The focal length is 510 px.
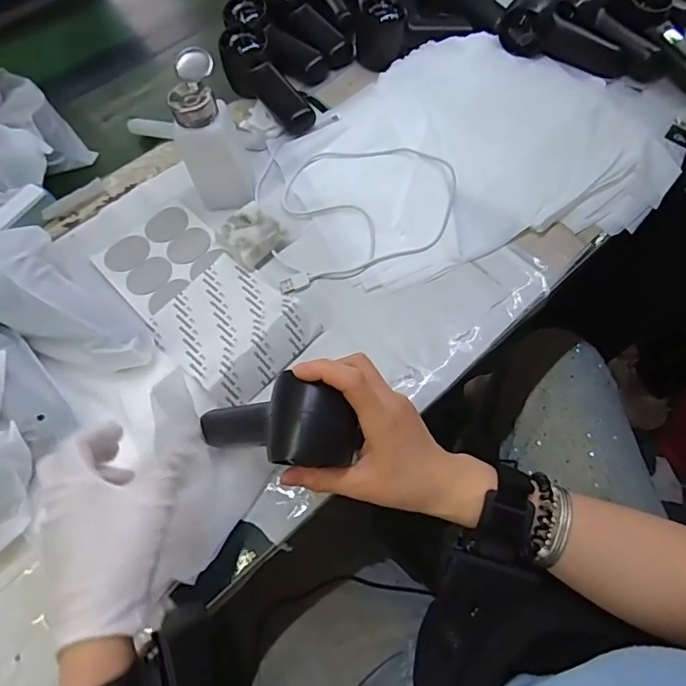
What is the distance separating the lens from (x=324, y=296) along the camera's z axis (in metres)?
0.497

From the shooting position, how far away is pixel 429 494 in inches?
13.74

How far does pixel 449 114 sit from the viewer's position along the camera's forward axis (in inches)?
22.81

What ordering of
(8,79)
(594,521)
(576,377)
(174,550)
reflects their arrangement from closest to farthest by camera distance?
(594,521) → (174,550) → (576,377) → (8,79)

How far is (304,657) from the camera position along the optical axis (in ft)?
1.716

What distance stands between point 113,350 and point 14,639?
224 millimetres

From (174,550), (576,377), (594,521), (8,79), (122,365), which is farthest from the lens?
(8,79)

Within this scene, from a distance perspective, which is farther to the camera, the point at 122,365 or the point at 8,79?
the point at 8,79

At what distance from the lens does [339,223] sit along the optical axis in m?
0.540

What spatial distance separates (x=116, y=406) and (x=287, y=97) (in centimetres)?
39.2

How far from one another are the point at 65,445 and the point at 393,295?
0.295 m

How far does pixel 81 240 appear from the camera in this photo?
1.867 ft

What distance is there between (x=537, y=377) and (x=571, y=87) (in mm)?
356

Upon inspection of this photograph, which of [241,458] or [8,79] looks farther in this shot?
[8,79]

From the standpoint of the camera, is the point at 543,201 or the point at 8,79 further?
the point at 8,79

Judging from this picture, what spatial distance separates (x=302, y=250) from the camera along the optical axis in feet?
1.731

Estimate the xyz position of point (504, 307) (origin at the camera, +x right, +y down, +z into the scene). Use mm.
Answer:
(157, -35, 477)

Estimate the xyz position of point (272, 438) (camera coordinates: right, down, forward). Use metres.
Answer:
(-0.047, 0.064, 0.353)

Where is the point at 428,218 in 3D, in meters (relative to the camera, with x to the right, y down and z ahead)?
(0.091, -0.132, 0.523)

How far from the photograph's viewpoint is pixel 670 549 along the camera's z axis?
0.339 meters

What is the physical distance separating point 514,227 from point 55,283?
17.36 inches

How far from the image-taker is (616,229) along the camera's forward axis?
0.503 m

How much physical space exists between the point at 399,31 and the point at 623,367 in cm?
88.5
